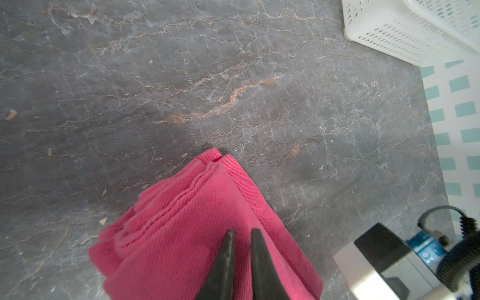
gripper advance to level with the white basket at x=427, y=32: 26.2 centimetres
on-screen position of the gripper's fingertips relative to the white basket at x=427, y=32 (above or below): below
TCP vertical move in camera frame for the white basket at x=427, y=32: up
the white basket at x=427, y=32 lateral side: right
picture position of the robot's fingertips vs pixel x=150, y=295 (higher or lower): higher
